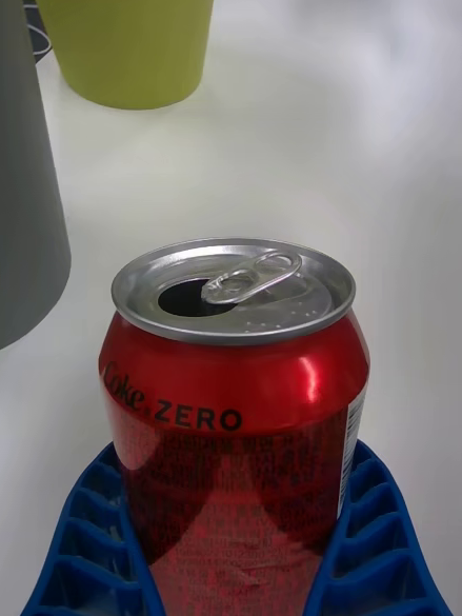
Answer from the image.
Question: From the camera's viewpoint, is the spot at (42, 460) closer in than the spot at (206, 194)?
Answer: yes

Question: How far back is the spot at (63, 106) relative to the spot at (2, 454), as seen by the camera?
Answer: 17 cm

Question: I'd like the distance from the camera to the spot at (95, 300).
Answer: 32 cm

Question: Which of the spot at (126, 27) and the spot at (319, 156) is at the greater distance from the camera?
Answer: the spot at (319, 156)

